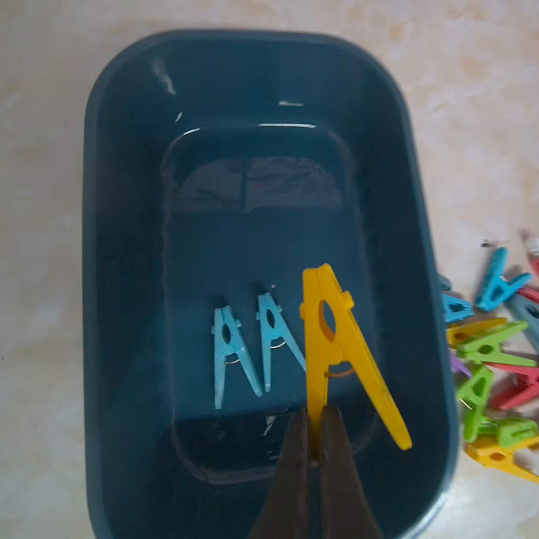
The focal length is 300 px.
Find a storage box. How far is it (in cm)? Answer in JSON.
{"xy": [117, 280], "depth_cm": 14.0}
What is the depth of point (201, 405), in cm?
18.0
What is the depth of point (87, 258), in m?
0.125
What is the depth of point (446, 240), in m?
0.229
